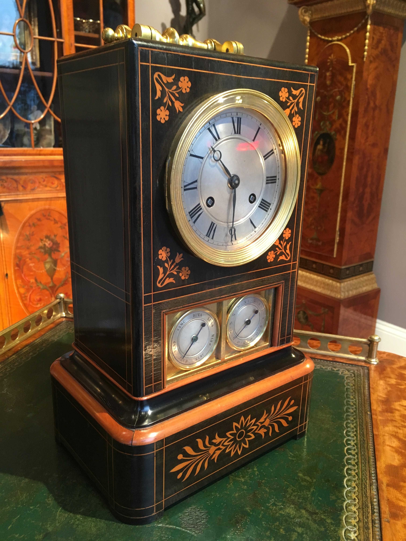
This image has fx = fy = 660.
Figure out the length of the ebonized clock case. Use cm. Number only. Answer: 32.1
